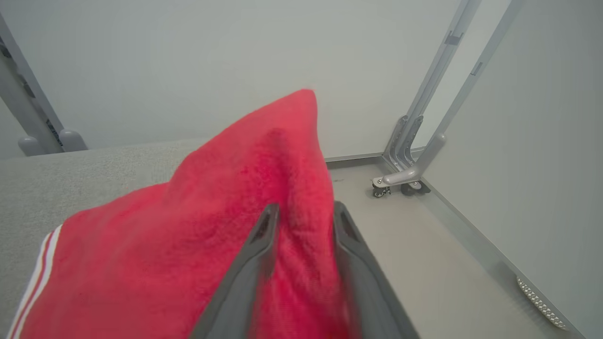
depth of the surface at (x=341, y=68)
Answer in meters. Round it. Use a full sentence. The depth of the surface at (x=341, y=68) is 0.63 meters.
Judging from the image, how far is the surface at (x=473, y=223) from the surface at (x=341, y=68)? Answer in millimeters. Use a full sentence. The distance from the surface at (x=473, y=223) to the surface at (x=341, y=68) is 546 millimeters.
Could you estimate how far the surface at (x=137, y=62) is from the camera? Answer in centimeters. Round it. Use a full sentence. The z-distance from the camera to the surface at (x=137, y=62) is 46 centimeters.
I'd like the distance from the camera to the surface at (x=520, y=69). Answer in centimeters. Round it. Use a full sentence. From the viewpoint of this photo, the surface at (x=520, y=69) is 44 centimeters away.
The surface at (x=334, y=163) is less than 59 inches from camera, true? yes
